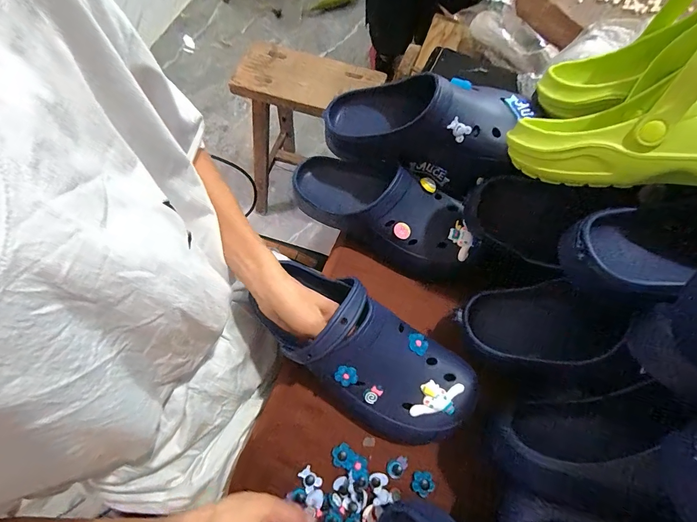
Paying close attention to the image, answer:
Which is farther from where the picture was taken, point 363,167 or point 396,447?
point 363,167

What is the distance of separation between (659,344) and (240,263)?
0.400 m

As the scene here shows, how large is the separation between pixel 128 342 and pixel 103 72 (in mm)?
187

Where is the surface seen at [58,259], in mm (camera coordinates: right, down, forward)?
(-152, -1, 183)

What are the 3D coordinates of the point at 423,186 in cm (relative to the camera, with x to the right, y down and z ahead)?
(9.9, -9.9, 46.3)

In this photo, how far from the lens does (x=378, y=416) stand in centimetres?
39.7

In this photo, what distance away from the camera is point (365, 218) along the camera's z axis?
18.08 inches

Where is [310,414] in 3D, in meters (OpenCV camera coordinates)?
(-0.047, 0.189, 0.430)

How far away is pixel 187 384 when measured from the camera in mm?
407

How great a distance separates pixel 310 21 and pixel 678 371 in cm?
213.2

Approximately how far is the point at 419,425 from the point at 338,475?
0.365 feet

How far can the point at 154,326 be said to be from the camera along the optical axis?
0.269 m

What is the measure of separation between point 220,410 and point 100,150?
0.342m

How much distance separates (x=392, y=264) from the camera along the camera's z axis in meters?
0.499

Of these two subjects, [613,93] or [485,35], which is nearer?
[613,93]

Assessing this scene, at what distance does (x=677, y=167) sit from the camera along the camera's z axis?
0.877ft

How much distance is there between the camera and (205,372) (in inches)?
16.52

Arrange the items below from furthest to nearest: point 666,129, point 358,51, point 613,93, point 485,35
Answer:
point 358,51, point 485,35, point 613,93, point 666,129

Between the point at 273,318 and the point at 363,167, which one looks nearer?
the point at 273,318

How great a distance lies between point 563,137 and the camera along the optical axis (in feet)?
0.970

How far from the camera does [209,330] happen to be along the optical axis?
0.337 m

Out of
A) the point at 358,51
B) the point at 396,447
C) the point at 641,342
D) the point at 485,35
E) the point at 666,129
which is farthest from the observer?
the point at 358,51

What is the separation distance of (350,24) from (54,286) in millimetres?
2085
